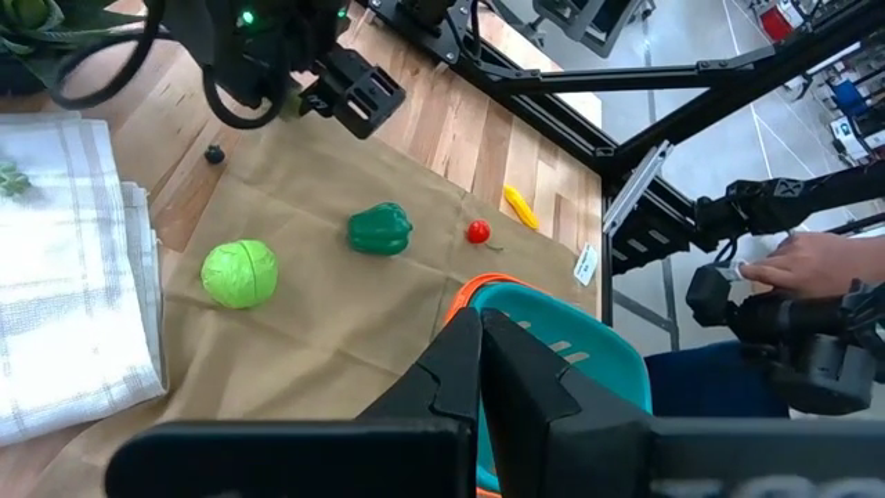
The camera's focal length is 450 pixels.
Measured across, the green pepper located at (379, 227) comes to 6 cm.
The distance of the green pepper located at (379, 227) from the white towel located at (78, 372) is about 23 cm.
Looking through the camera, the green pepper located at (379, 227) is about 39 cm away.
